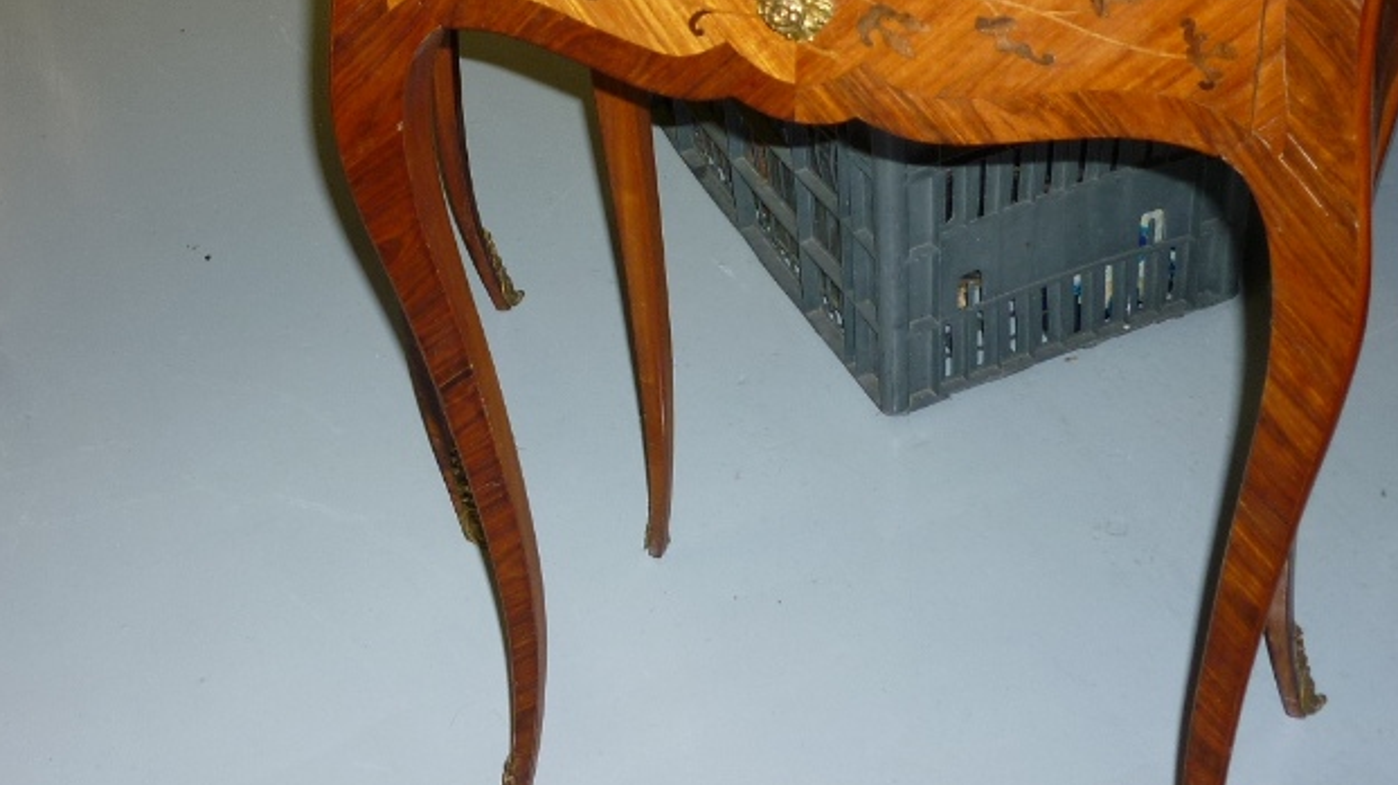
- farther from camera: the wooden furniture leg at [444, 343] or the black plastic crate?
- the black plastic crate
